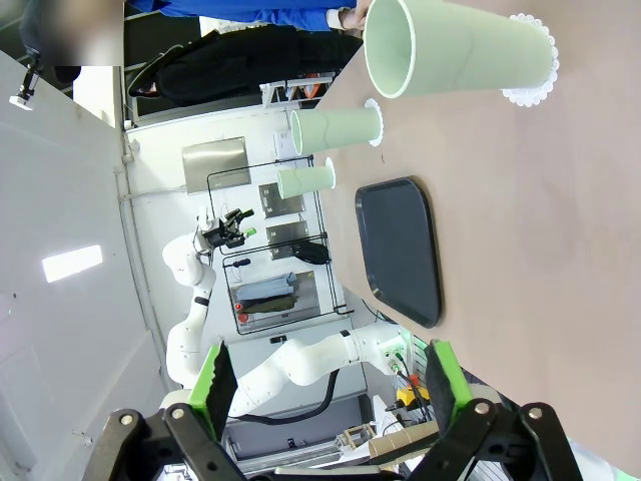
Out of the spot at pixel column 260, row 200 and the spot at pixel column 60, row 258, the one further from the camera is the spot at pixel column 260, row 200.
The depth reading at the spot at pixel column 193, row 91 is 2.23m.
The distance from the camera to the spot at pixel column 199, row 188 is 4.22m.
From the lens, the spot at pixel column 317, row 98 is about 3.54m away.
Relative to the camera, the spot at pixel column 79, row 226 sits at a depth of 2.72m.
